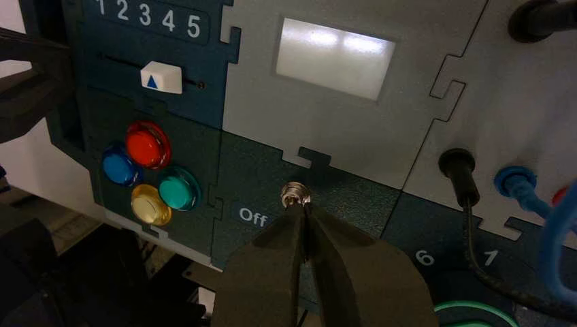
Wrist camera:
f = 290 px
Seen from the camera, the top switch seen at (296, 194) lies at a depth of 15.9cm.
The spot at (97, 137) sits 20.6cm from the camera.
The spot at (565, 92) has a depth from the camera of 10.5cm.
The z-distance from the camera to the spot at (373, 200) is 14.9cm.
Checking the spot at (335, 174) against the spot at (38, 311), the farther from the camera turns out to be the spot at (38, 311).
